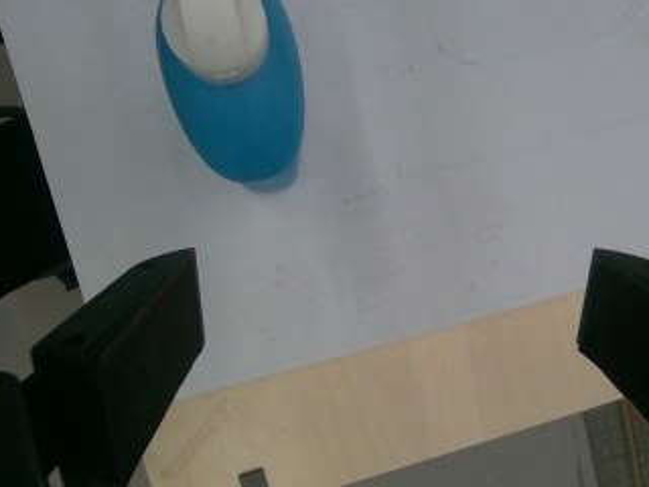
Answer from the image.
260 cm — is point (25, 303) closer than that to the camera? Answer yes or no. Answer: yes
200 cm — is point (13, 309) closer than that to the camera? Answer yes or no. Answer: yes
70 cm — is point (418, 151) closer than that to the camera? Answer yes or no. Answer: yes
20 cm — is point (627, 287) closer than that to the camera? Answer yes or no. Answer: yes
